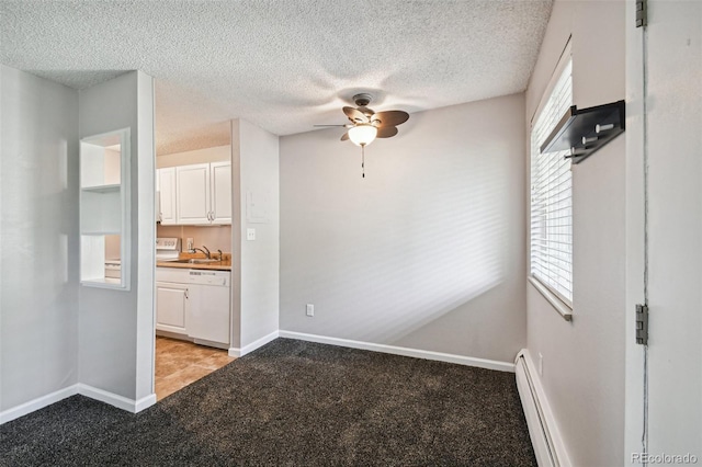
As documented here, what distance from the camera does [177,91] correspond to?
98.6 inches

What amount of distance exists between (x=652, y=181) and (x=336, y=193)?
275cm

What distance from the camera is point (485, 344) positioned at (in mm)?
2754

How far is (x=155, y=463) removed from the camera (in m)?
1.64

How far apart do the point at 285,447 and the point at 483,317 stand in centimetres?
191

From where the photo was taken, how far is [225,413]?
2.09 metres

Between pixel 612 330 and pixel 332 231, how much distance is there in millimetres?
2632

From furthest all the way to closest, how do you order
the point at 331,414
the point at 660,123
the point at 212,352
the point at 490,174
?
the point at 212,352 > the point at 490,174 > the point at 331,414 > the point at 660,123

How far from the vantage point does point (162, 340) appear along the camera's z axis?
11.9ft

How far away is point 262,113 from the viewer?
296 centimetres

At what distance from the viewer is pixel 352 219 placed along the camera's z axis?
10.7ft

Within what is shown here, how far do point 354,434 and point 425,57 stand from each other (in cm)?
246

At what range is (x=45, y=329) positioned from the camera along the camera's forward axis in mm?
2242

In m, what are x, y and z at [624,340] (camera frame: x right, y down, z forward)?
(0.78, 0.30, 0.87)

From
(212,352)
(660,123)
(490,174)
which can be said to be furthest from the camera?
(212,352)

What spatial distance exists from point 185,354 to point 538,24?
157 inches

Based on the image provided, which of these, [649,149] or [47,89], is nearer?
[649,149]

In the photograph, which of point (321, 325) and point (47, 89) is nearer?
point (47, 89)

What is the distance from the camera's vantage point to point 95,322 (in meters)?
2.34

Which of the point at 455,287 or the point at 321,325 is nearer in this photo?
the point at 455,287

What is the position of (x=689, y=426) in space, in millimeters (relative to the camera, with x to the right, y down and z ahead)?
(689, 394, 624)

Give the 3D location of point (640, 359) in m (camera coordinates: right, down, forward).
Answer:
(0.75, 0.32, 0.79)

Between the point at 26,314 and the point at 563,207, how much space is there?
3.52m
